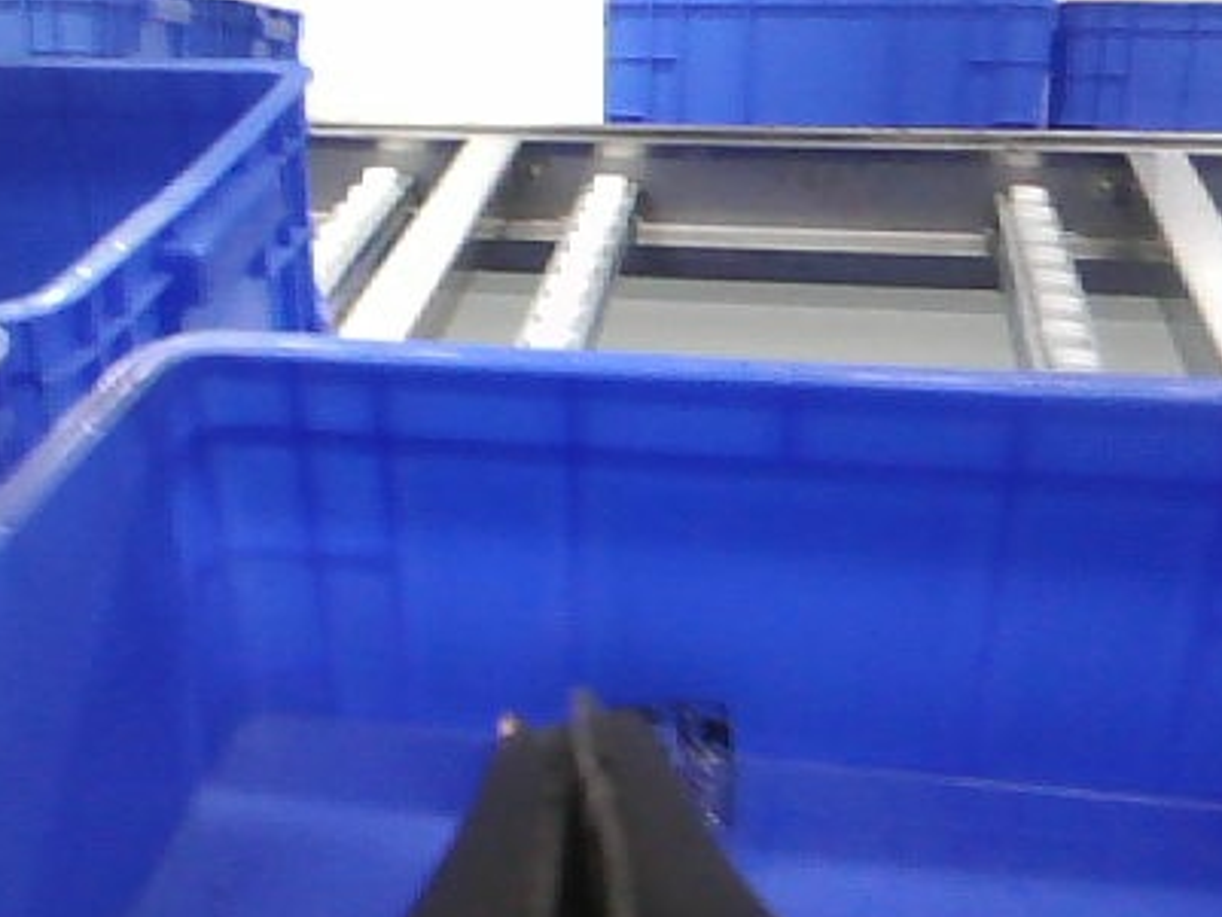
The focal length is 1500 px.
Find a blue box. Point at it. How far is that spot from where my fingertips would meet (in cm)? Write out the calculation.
Where the fingertips would meet: at (584, 836), depth ≈ 11.7 cm
Blue box: at (708, 47), depth ≈ 148.9 cm
Ahead = object depth − fingertip depth = 148.9 − 11.7 = 137.2 cm
Right of the fingertips ≈ 15.8 cm
Down from the fingertips ≈ -40.7 cm
Straight-line distance = √(ahead² + right² + down²) = √(137.2² + 15.8² + (-40.7)²) = 144.0 cm
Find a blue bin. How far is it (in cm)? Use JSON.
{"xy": [1119, 686], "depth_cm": 50.0}
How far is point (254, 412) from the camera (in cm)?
50.3
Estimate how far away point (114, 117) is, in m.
0.816
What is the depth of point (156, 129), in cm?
81.5
